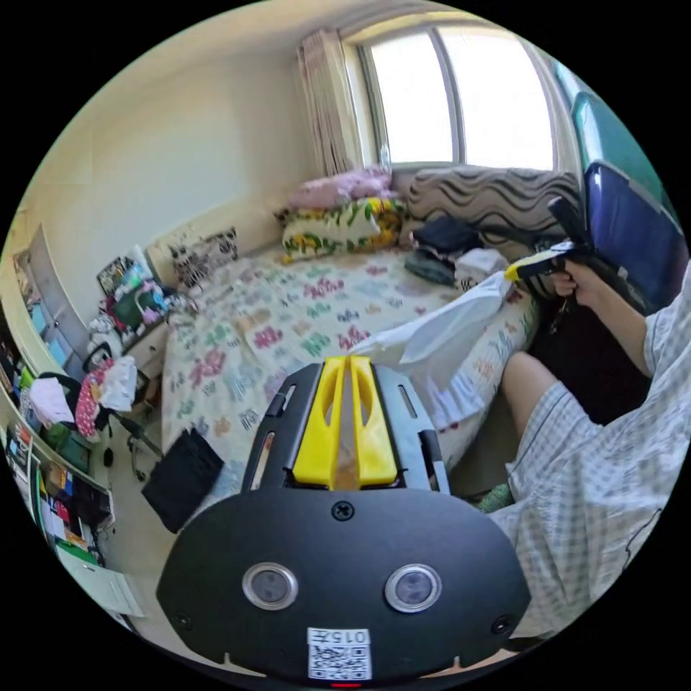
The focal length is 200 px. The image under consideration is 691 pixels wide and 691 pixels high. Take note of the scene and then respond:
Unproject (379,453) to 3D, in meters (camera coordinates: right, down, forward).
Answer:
(0.012, 0.037, 0.068)

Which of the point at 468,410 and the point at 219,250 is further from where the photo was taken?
the point at 219,250

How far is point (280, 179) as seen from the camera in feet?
5.56

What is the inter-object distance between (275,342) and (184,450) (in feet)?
1.80

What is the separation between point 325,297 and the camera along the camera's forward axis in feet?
3.34

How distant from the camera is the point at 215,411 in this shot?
648mm

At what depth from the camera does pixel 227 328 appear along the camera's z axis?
1025 mm

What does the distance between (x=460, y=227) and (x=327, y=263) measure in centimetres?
90.2

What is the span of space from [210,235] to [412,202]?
1.93m

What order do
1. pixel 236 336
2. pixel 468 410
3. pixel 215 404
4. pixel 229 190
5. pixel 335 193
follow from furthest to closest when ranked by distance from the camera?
pixel 229 190
pixel 335 193
pixel 236 336
pixel 215 404
pixel 468 410

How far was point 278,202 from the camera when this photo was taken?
6.000 feet

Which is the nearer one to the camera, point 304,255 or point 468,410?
point 468,410

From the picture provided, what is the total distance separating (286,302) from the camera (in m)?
1.06

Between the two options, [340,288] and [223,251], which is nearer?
[340,288]

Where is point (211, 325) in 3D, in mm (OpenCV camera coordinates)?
(-852, -171, 1099)

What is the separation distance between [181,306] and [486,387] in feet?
6.93

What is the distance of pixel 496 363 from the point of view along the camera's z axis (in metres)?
0.59

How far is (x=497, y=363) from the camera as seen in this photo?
0.59m

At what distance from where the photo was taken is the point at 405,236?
1.31 metres

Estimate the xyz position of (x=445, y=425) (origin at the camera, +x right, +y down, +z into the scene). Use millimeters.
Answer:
(269, 200, 500)

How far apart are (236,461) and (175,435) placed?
347 mm

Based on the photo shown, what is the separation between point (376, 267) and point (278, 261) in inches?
35.91

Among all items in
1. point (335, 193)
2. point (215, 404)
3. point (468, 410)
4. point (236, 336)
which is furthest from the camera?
point (335, 193)
